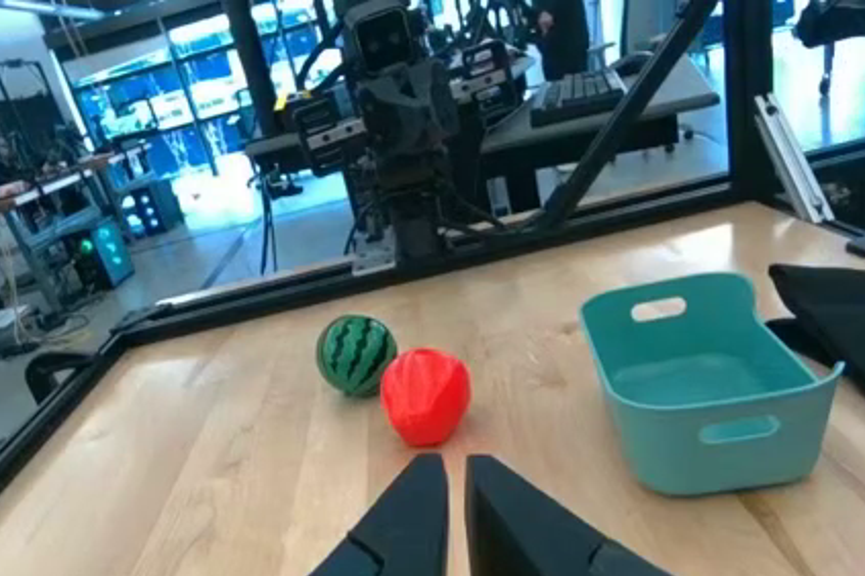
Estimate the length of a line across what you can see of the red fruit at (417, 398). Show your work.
Real size ≈ 5.7 cm
Endpoints: (381, 398), (469, 398)
Size in pixels = 469 - 381 = 88 px
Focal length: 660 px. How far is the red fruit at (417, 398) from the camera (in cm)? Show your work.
Distance = focal length · real size / size in pixels = 660 · 5.7 / 88 = 42.8 cm
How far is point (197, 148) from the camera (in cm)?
490.3
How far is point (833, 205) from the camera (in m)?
0.736
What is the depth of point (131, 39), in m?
4.737
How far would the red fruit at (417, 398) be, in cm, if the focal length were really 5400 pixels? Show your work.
Distance = focal length · real size / size in pixels = 5400 · 5.7 / 88 = 349.8 cm
